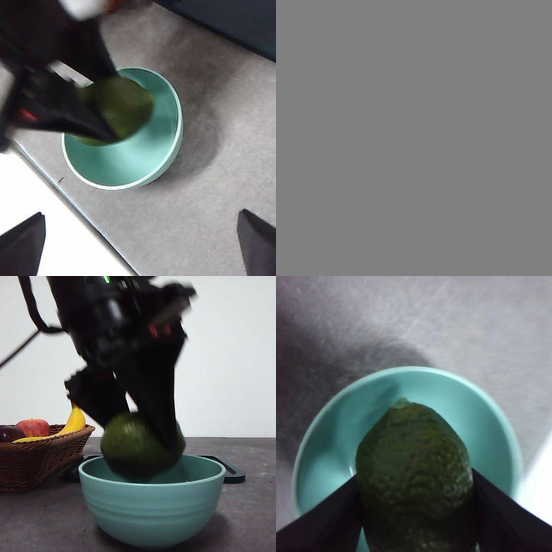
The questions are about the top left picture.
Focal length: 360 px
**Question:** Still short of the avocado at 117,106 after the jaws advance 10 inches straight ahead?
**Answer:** nope

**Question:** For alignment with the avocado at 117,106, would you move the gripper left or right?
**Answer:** left

